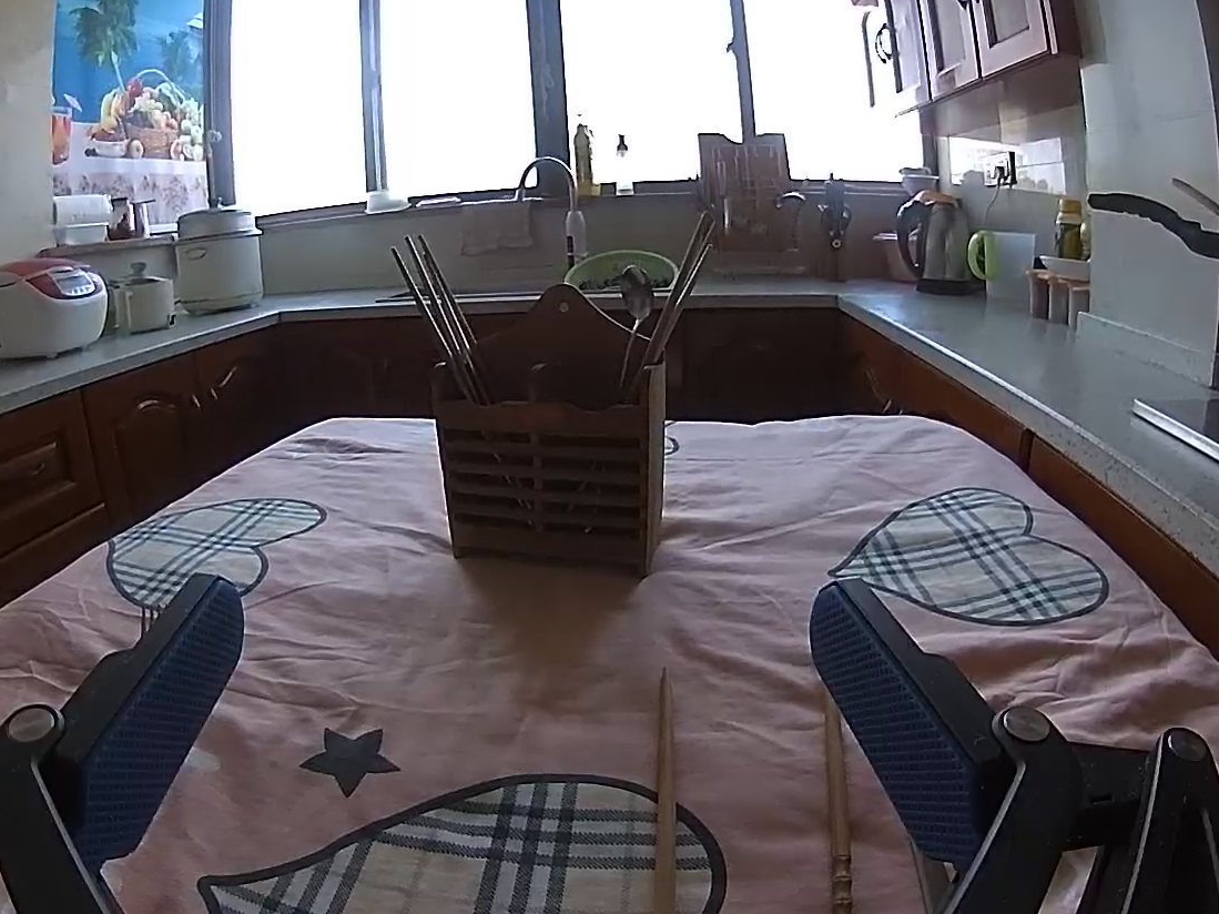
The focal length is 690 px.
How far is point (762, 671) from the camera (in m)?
0.295
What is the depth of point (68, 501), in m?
1.025
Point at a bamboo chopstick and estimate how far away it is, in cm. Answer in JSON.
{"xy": [664, 733], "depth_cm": 26.1}
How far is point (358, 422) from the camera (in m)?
0.770
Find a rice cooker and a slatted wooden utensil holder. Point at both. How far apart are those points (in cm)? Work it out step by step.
Rice cooker: at (37, 307), depth ≈ 109.9 cm
Slatted wooden utensil holder: at (548, 478), depth ≈ 41.6 cm
Difference across the image ≈ 99.5 cm
Depth difference = 109.9 - 41.6 = 68.3 cm
Distance = √(difference across the image² + depth difference²) = √(99.5² + 68.3²) = 120.7 cm
